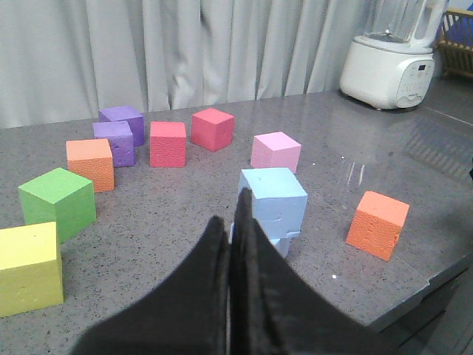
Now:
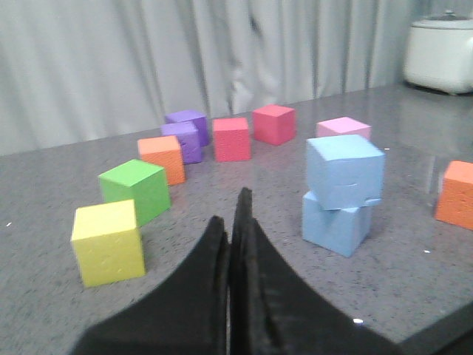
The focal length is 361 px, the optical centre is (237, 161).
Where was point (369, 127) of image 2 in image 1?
[300, 145]
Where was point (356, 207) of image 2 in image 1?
[278, 238]
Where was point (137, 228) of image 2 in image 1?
[58, 259]
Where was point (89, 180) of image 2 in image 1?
[6, 181]
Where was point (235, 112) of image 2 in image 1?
[175, 107]
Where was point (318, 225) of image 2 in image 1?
hidden
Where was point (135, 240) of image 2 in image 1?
[55, 270]
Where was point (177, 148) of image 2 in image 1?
[109, 155]
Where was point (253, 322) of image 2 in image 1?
on the gripper
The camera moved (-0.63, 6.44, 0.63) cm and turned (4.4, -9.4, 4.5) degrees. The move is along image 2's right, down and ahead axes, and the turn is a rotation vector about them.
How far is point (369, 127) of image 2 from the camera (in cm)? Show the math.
Match in image 1: (300, 145)
Lens distortion: small
With the camera's turn undone = (300, 145) rotated by (-4.4, 9.4, -4.5) degrees = (363, 165)
Parallax in y = 165 − 127 = 38 px
Pixels from centre = 165 − 161 = 4 px
Depth = (focal length × move down − pixels from centre × move ahead) ÷ parallax = (361 × 6.44 − 4 × 0.63) ÷ 38 = (2324.84 − 2.52) ÷ 38 = 2322.32 ÷ 38 = 61.1 cm
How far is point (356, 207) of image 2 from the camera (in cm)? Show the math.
Match in image 1: (278, 238)
Lens distortion: small
With the camera's turn undone = (278, 238) rotated by (-4.4, 9.4, -4.5) degrees = (349, 265)
Parallax in y = 265 − 207 = 58 px
Pixels from centre = 265 − 161 = 104 px
Depth = (focal length × move down − pixels from centre × move ahead) ÷ parallax = (361 × 6.44 − 104 × 0.63) ÷ 58 = (2324.84 − 65.52) ÷ 58 = 2259.32 ÷ 58 = 39.0 cm
